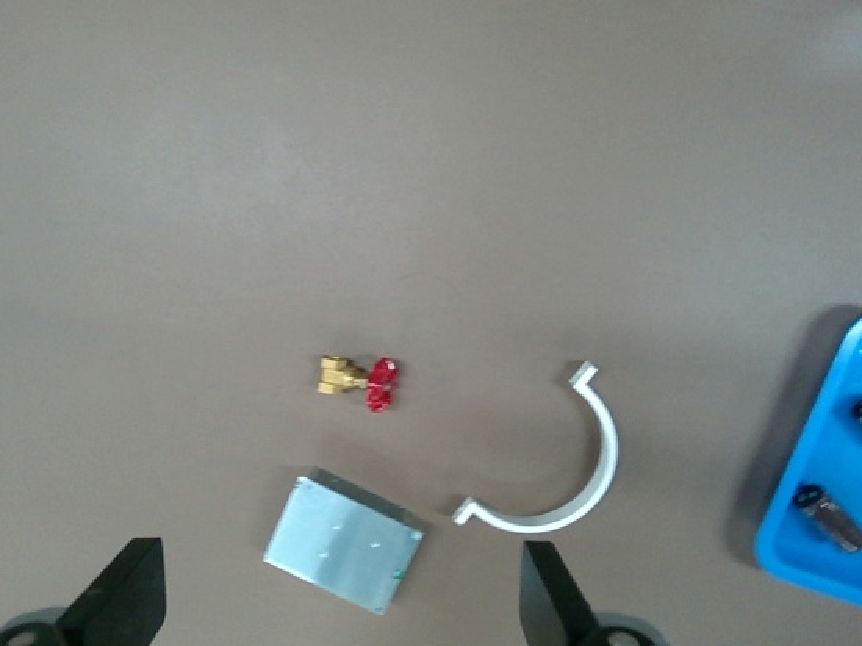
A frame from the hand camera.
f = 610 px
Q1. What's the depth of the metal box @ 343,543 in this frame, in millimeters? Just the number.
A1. 589

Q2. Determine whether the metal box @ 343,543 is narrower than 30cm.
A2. yes

